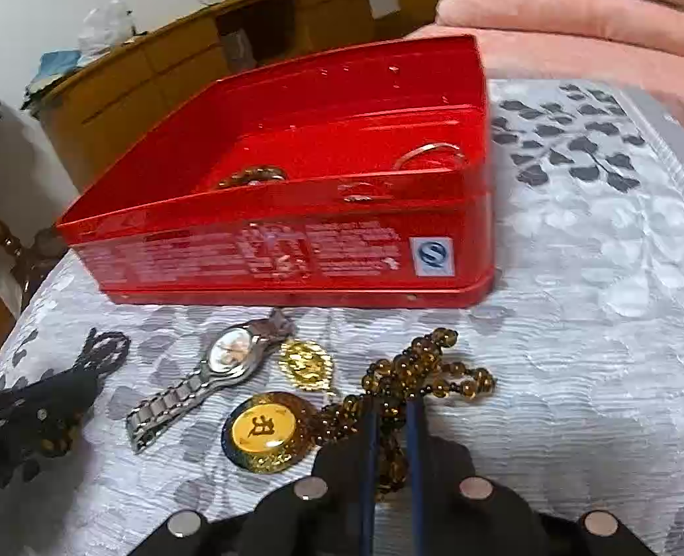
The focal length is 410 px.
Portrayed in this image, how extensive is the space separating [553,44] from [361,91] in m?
0.579

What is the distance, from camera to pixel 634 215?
0.179 meters

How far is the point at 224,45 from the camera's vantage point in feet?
5.460

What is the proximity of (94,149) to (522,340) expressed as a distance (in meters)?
1.624

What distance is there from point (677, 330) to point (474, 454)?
4.05 inches

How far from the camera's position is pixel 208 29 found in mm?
1519

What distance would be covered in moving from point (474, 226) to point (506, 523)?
4.10 inches

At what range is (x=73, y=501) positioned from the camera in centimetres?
14.3

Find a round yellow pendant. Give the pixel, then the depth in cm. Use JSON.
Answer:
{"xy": [262, 431], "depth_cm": 14.1}

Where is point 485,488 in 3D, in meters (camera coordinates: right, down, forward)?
(0.028, 0.043, 0.071)

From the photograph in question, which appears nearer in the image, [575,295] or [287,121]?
[575,295]

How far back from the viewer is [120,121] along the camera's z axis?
4.399ft

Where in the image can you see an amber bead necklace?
(424, 372)

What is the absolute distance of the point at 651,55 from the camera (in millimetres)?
538

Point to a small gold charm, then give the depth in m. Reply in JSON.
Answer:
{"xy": [306, 365], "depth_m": 0.164}

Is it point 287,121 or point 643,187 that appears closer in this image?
point 643,187

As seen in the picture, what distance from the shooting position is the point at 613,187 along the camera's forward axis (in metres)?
0.199

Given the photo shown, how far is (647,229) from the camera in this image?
6.65 inches

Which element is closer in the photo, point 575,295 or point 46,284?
point 575,295

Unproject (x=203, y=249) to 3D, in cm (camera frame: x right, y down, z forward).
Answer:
(-6.4, -1.4, 18.1)
